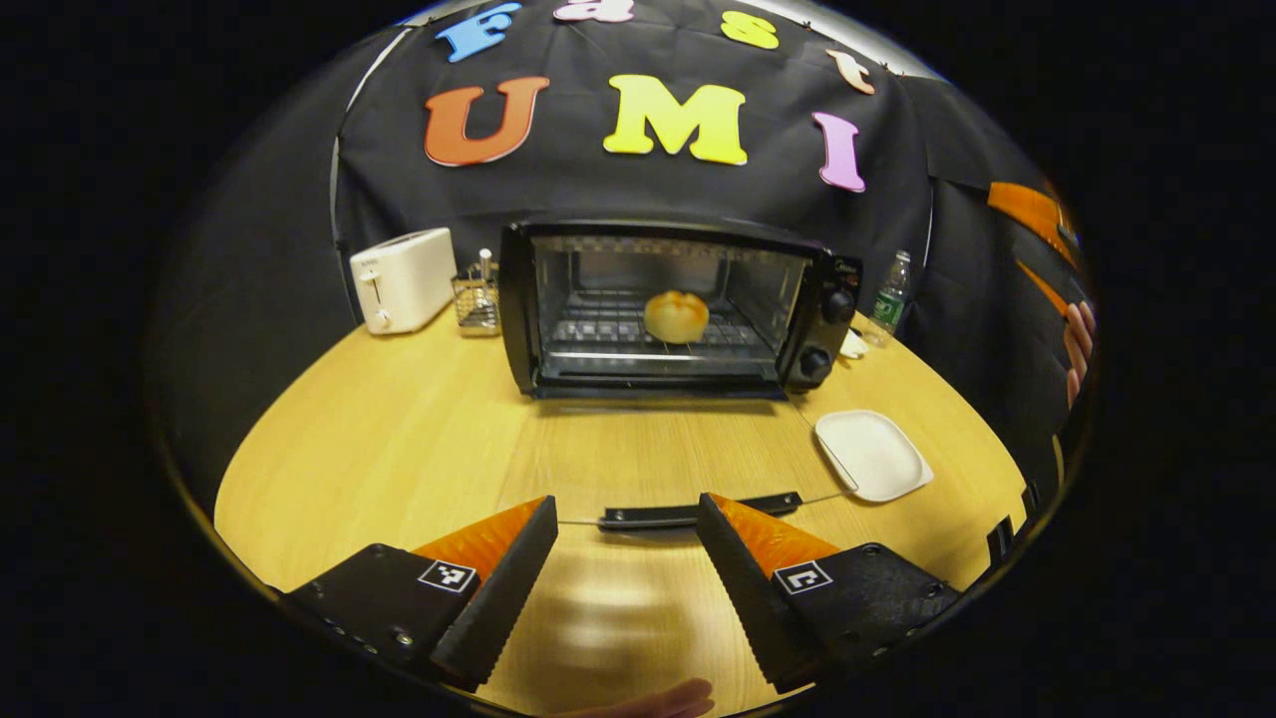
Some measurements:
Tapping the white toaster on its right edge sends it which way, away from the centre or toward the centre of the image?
Away from the centre.
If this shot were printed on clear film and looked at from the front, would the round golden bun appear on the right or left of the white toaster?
Right.
